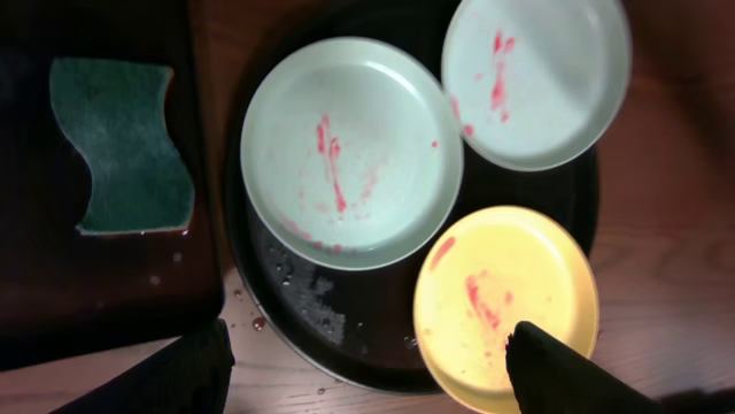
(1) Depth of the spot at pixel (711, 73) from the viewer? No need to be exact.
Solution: 0.47 meters.
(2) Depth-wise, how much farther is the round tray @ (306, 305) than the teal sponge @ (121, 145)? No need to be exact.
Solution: 0.07 meters.
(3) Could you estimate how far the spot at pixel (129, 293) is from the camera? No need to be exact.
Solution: 0.27 meters.
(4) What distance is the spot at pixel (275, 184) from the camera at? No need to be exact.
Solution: 0.30 meters.
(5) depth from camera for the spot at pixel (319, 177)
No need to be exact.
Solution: 0.31 meters.
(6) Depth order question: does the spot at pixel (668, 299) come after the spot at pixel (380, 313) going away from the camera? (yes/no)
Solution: Yes.
